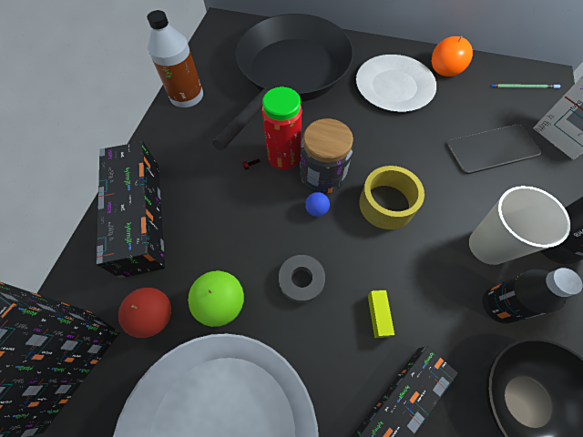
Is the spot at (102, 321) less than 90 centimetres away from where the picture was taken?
Yes.
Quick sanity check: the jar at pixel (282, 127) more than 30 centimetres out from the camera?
Yes.
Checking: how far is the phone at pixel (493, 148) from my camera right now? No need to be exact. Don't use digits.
Sixty-one centimetres.
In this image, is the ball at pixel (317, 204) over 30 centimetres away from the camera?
Yes.
